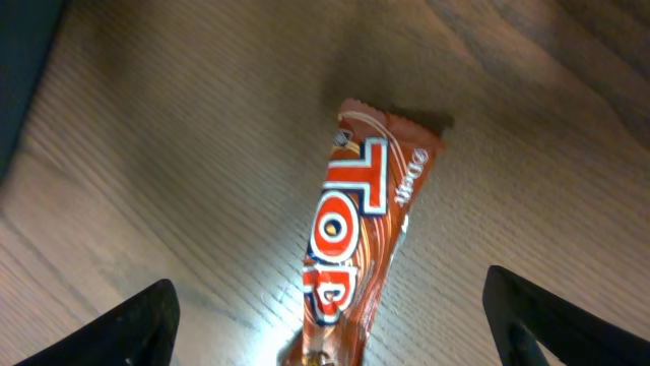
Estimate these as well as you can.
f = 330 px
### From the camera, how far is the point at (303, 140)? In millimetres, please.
Somewhere near 169 millimetres.

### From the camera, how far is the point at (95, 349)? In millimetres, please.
Somewhere near 65 millimetres.

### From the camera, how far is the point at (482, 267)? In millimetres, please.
Somewhere near 156 millimetres.

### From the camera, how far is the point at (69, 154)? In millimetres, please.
Somewhere near 207 millimetres.

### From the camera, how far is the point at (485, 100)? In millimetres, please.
Somewhere near 147 millimetres.

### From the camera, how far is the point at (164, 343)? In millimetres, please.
Somewhere near 91 millimetres.

